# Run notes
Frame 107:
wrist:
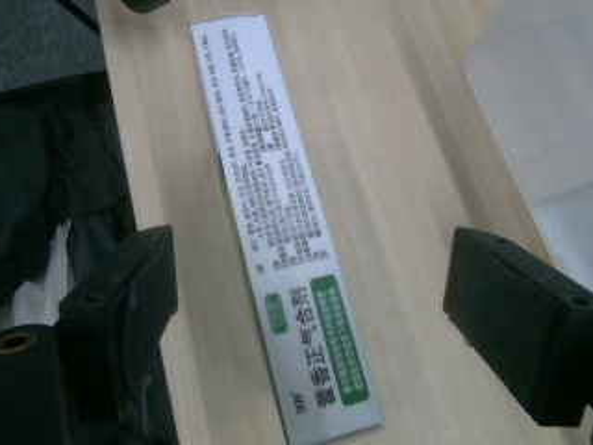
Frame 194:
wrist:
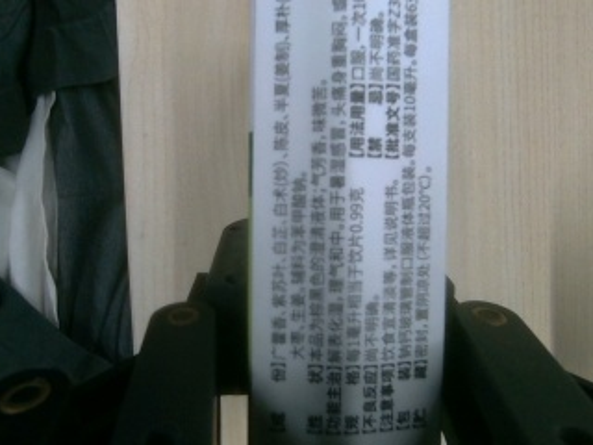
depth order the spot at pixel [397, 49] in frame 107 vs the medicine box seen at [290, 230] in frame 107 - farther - The spot at pixel [397, 49] in frame 107
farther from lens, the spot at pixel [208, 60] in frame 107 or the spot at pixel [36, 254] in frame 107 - The spot at pixel [36, 254] in frame 107
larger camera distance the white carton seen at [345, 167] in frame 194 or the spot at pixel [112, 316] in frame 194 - The spot at pixel [112, 316] in frame 194
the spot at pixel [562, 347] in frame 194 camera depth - 6.6 inches
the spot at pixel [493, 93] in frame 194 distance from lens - 6.1 inches
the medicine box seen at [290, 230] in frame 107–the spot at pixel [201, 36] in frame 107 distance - 2.9 inches
